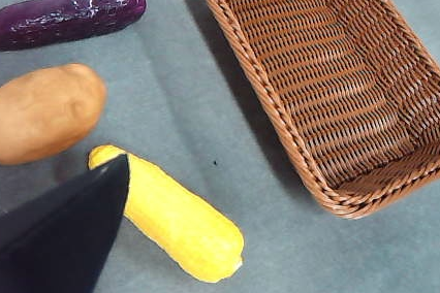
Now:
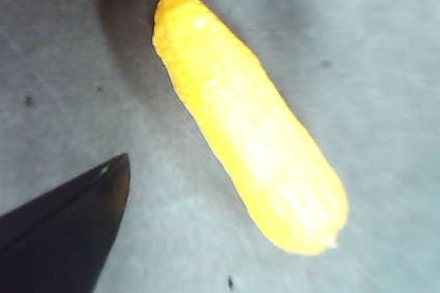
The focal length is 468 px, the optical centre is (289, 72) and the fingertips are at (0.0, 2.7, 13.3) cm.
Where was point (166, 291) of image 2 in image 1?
out of view
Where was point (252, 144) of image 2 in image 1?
[164, 213]
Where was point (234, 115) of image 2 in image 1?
[149, 199]
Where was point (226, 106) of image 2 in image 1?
[143, 196]
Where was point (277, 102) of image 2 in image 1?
[176, 186]
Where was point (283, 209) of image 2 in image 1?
[195, 246]
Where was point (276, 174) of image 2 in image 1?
[184, 226]
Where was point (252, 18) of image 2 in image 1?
[156, 150]
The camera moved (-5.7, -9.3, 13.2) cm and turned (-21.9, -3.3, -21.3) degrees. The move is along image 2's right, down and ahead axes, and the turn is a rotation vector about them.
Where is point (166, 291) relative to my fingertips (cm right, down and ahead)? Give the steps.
Match in image 1: out of view, so can't triangulate
Estimated depth ≈ 21.8 cm
Right of the camera = (x - centre x) × depth / focal length = (166 - 289) × 21.8 / 468 = -5.7 cm
Down from the camera = (y - centre y) × depth / focal length = (291 - 72) × 21.8 / 468 = 10.2 cm
Offset = (right, down, depth) - fingertips = (-5.7, 10.2, 21.8) - (0.0, 2.7, 13.3) = (-5.7, 7.5, 8.5) cm
Between the fingers? no
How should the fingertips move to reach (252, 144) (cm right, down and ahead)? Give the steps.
Match in image 1: (164, 213)
Lens distortion: small
Without the rotation = (164, 213) rotated by (21.9, 3.3, 21.3) degrees = (186, -15)
Shift in y = -15 - 144 = -159 px
Pixels from centre = -15 - 72 = -87 px
Depth = (focal length × move down - pixels from centre × move ahead) / shift = (468 × (-9.3) - (-87) × 13.2) / (-159) = (-4352.4 - (-1148.4)) / (-159) = -3204 / (-159) = 20.2 cm
Right of the camera = (x - centre x) × depth / focal length = (252 - 289) × 20.2 / 468 = -1.6 cm
Down from the camera = (y - centre y) × depth / focal length = (144 - 72) × 20.2 / 468 = 3.1 cm
Offset = (right, down, depth) - fingertips = (-1.6, 3.1, 20.2) - (0.0, 2.7, 13.3) = (-1.6, 0.4, 6.9) cm
Between the fingers? no
